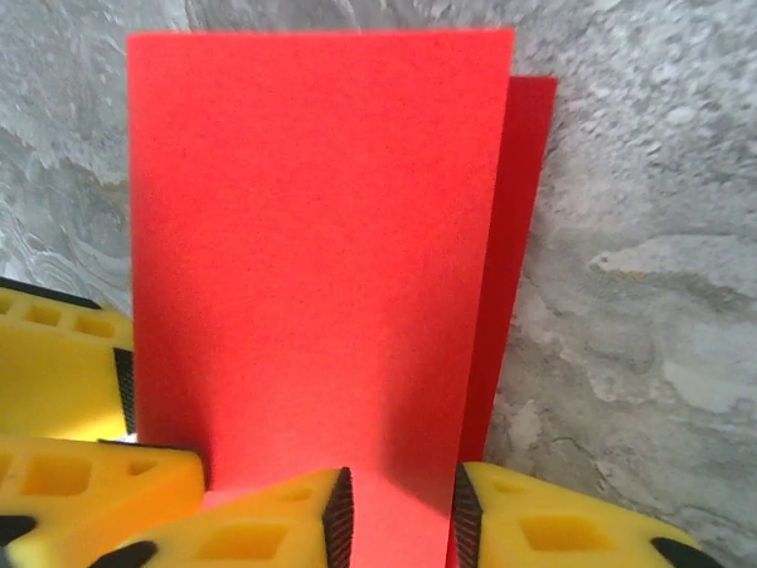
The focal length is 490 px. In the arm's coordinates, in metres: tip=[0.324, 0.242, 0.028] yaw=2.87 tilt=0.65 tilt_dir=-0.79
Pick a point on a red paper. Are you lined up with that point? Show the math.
Red paper: pixel (313, 173)
Where the gripper would land if lowered vertically: (404, 487)
Error right in the image ≈ -0.012 m
Error up in the image ≈ 0.059 m
Image right, in the arm's axes = (cos(yaw), sin(yaw)) = (cos(2.87), sin(2.87)) = (-0.963, 0.268)
Image up, in the arm's axes = (-sin(yaw), cos(yaw)) = (-0.268, -0.963)
Move = error right × image right + error up × image up = -0.012 × (-0.963, 0.268) + 0.059 × (-0.268, -0.963) = (-0.004, -0.060) m
Target = tip + move = (0.324, 0.242) + (-0.004, -0.060) = (0.320, 0.182) m
Length of the move = √((-0.004)² + (-0.060)²) = 0.060 m
Lined up (within 0.02 m)? 0.060 ≥ 0.02, so no
